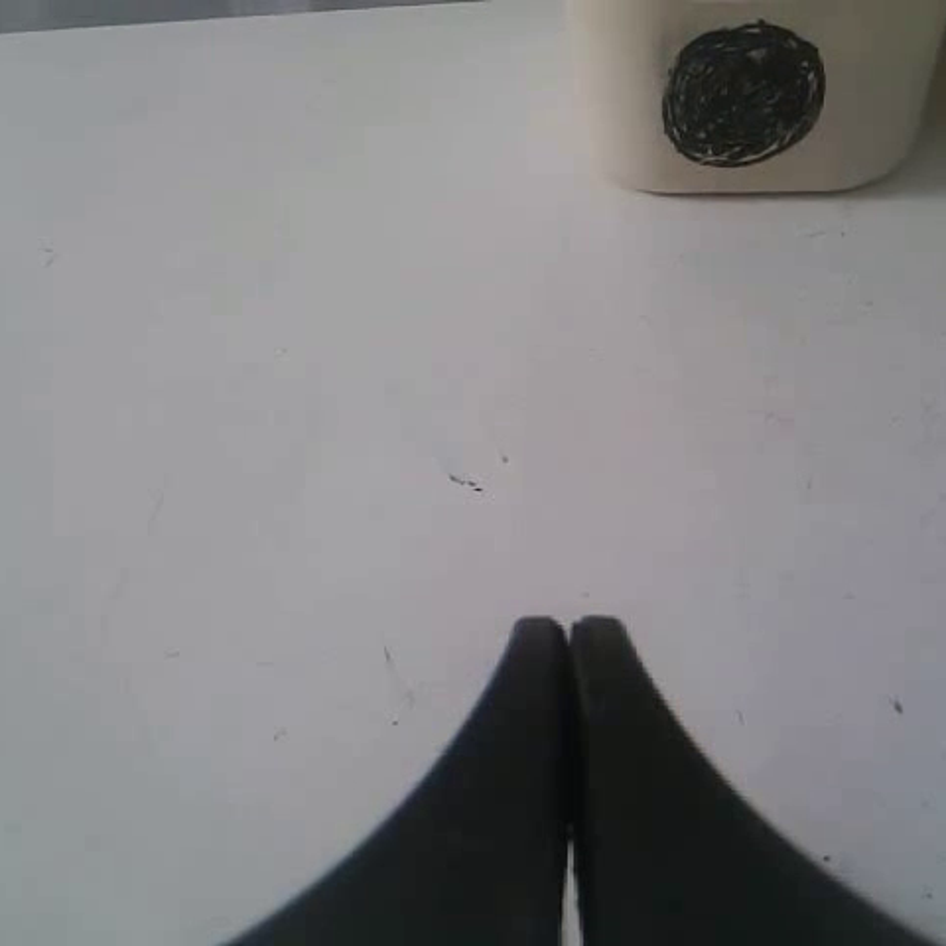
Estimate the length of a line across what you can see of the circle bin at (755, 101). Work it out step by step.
Actual size ~ 15.1 cm
Opposite edges: (582, 96), (925, 96)
Size in the image = 925 - 582 = 343 px
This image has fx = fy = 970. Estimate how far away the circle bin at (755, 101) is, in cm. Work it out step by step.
Distance = focal length * actual size / size in the image = 970 * 15.1 / 343 = 42.7 cm
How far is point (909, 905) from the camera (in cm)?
21.9
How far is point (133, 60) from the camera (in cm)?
63.8
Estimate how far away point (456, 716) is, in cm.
26.2
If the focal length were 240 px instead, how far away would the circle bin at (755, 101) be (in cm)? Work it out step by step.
Distance = focal length * actual size / size in the image = 240 * 15.1 / 343 = 10.6 cm
